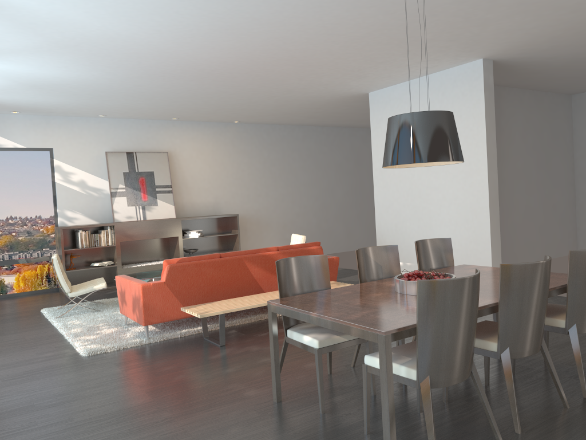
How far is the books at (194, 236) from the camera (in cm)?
1009.7
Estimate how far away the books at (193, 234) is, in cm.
1009.6
